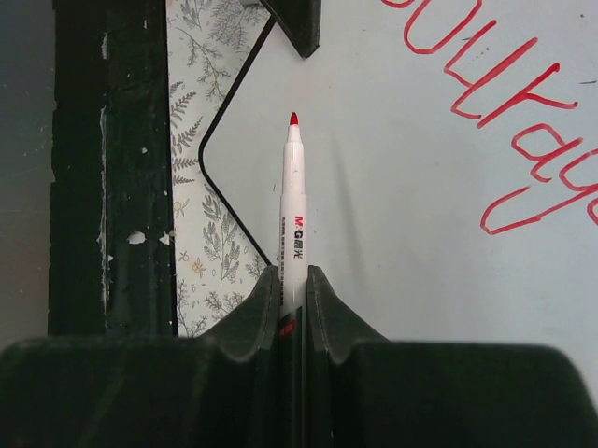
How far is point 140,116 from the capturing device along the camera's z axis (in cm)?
38.1

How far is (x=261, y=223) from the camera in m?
0.320

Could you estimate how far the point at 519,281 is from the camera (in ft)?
0.609

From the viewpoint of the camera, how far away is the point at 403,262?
233 mm

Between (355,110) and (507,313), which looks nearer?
(507,313)

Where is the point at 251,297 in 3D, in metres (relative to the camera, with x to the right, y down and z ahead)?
(-0.013, 0.020, 0.104)

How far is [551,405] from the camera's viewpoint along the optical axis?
29 millimetres

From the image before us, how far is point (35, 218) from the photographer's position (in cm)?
36.1

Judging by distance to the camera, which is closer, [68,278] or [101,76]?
[68,278]

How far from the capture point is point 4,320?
34.4 centimetres

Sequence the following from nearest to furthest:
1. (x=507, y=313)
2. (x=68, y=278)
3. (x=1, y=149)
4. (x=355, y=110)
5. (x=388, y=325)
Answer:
(x=507, y=313) < (x=355, y=110) < (x=388, y=325) < (x=68, y=278) < (x=1, y=149)

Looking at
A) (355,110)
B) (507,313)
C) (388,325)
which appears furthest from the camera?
(388,325)

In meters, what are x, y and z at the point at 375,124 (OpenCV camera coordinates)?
(0.045, -0.062, 0.218)

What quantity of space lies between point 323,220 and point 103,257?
8.83 inches

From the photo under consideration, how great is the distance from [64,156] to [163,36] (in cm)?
16.6

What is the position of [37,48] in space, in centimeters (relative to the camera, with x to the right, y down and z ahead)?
(-28.7, -19.8, 39.9)

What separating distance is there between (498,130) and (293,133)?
0.338 ft

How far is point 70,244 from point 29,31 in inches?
9.88

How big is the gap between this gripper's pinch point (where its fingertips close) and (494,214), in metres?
0.110

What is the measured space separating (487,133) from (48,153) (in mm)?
403

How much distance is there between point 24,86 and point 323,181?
359 millimetres

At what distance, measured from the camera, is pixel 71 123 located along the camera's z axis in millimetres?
379

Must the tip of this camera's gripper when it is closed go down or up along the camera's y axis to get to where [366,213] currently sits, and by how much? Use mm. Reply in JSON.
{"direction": "up", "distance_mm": 29}

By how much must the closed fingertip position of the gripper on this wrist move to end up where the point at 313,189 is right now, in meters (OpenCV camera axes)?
(0.012, -0.048, 0.118)

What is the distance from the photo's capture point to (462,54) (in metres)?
0.175

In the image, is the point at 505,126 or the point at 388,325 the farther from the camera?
the point at 388,325

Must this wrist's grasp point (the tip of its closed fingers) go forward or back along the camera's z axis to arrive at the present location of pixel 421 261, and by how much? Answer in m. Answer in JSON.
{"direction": "forward", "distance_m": 0.074}
